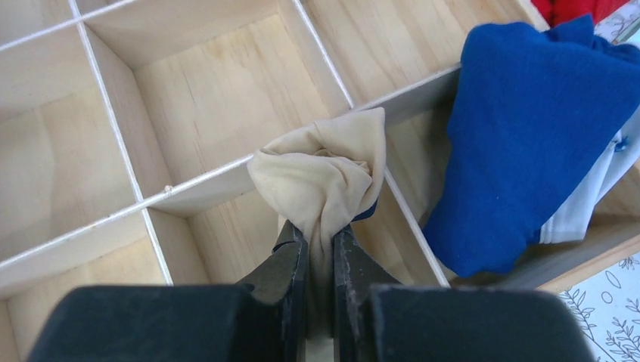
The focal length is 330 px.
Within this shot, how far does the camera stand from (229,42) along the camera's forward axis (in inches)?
8.63

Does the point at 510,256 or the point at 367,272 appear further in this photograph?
the point at 510,256

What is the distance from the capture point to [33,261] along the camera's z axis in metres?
0.15

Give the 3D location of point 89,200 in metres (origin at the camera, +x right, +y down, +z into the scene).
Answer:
(-0.138, 0.012, 0.196)

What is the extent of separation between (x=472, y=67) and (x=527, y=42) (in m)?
0.02

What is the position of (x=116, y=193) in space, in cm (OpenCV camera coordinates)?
(-12.2, 0.7, 19.6)

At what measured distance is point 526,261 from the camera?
0.537 ft

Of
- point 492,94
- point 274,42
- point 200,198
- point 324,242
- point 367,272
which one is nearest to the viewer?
point 367,272

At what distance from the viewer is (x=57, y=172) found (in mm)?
200

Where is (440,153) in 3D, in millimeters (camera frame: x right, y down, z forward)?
(74, -17, 199)

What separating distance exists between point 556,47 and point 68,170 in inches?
10.22

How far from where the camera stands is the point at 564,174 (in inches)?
5.43

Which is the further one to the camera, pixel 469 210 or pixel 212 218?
pixel 212 218

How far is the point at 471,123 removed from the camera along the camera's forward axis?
140mm

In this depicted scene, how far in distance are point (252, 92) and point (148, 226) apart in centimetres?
10.6

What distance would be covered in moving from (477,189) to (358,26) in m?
0.14

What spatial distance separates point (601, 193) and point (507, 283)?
59 mm

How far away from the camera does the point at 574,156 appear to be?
5.27 inches

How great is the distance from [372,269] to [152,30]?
7.66 inches

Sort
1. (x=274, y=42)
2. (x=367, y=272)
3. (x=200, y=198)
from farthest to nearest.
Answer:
(x=274, y=42) > (x=200, y=198) > (x=367, y=272)

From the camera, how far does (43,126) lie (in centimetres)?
20.7

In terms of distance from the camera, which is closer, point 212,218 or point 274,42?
point 212,218

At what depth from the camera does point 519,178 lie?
13.8cm
